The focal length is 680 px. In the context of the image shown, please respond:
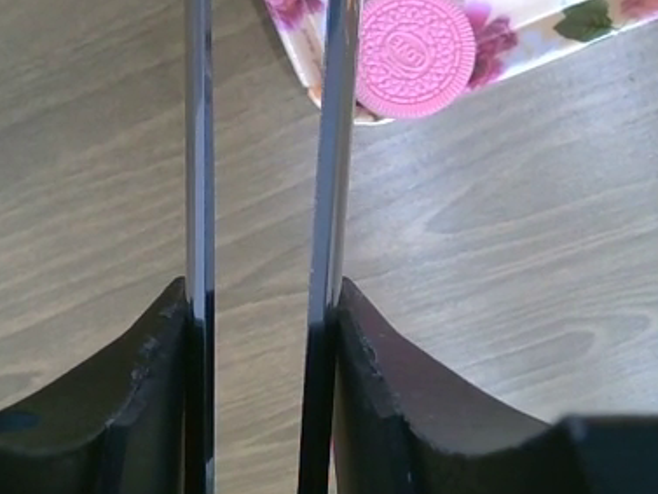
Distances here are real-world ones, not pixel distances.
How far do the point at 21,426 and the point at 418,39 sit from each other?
7.54 inches

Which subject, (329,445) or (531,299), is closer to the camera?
(329,445)

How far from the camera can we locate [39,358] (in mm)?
301

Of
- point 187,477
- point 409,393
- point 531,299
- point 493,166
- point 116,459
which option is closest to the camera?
point 116,459

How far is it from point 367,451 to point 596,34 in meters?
0.188

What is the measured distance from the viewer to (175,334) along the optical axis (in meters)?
0.108

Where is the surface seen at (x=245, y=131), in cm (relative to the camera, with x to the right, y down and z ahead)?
(-3.2, -4.4, 25.7)

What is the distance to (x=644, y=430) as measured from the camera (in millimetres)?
36

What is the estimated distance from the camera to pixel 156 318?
4.56 inches

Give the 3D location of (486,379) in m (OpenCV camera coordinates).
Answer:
(0.069, 0.058, 0.312)

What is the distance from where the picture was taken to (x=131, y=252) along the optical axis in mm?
279

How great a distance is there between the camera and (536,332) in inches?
11.87

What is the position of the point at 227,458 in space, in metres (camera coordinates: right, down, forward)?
(-0.049, 0.101, 0.330)

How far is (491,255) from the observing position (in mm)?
284

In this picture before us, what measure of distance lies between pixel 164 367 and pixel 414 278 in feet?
0.659

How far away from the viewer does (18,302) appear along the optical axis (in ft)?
0.946

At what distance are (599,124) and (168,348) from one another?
211 millimetres

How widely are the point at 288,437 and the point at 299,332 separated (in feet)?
0.193

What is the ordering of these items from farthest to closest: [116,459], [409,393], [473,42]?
[473,42] > [409,393] > [116,459]

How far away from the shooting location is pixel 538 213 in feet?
0.907

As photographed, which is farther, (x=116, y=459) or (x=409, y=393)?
(x=409, y=393)

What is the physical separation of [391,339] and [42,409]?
0.176 feet

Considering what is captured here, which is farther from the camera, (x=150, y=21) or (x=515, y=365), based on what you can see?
(x=515, y=365)
